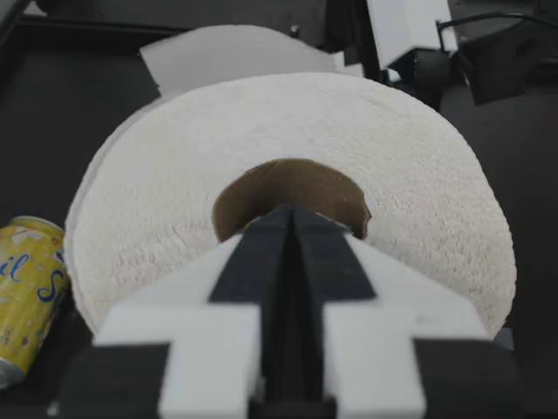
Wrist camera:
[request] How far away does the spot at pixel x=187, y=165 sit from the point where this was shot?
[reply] Maybe 13.2 centimetres.
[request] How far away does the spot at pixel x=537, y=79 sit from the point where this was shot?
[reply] Maybe 49.0 centimetres.
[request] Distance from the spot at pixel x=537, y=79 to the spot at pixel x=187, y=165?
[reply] Just about 44.2 centimetres.
